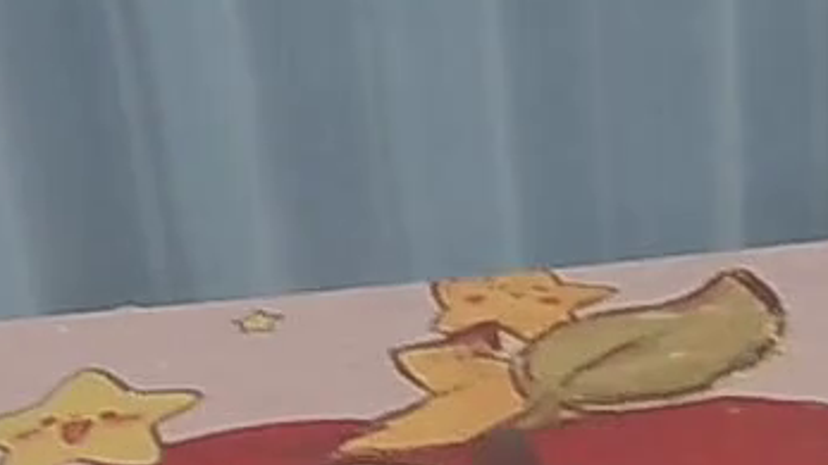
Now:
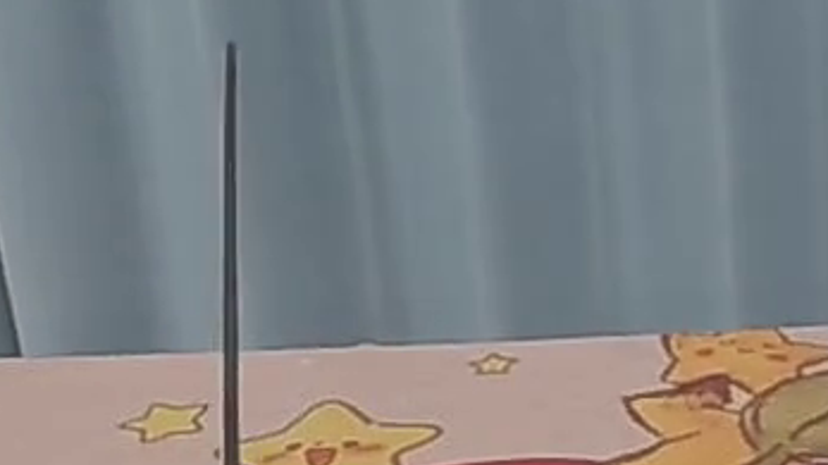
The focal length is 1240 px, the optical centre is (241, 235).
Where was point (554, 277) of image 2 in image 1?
[336, 235]
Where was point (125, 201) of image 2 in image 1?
out of view
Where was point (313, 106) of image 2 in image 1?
[84, 65]
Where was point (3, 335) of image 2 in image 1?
out of view
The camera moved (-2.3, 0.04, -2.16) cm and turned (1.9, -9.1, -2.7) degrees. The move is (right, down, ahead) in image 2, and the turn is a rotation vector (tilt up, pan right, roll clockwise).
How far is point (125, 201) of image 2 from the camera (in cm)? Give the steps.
Same point in image 1: out of view, so can't triangulate
Depth by eye ~ 111.0 cm
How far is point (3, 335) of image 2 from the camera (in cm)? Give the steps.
Same point in image 1: out of view, so can't triangulate
Depth by eye ~ 117.3 cm
